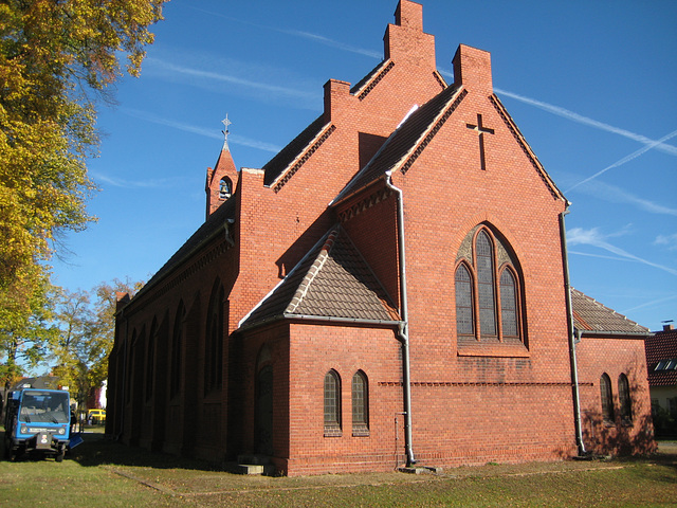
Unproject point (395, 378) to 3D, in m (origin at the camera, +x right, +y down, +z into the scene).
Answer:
(1.40, 3.09, 15.65)

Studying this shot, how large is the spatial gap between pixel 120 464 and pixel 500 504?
12370 millimetres

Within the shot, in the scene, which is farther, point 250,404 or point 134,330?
point 134,330

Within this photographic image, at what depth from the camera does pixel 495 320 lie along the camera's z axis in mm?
17844

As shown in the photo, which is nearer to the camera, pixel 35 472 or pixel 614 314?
pixel 35 472

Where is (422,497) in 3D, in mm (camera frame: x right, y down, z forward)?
(1523, 4415, 11414)

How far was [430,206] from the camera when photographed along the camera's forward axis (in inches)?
687

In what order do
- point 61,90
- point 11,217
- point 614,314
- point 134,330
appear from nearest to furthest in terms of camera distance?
point 11,217 → point 61,90 → point 614,314 → point 134,330

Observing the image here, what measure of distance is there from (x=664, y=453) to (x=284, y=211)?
14.7 meters

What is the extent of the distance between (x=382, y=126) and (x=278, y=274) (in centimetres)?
694

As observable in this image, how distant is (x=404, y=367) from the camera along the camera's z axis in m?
15.8

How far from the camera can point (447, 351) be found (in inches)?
652

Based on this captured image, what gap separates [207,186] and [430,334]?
81.5 ft

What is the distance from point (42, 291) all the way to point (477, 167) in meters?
20.8

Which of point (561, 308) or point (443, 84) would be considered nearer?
point (561, 308)

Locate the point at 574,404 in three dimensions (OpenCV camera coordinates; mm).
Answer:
(6839, 4360, 18234)

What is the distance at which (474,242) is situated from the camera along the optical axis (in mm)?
18109

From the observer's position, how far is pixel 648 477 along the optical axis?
14.6 m

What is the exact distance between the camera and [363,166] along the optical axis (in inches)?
819

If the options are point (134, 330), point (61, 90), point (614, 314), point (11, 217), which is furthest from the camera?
point (134, 330)

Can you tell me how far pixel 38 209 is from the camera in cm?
1648

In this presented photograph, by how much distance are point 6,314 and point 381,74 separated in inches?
692

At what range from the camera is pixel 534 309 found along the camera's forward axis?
60.1 feet
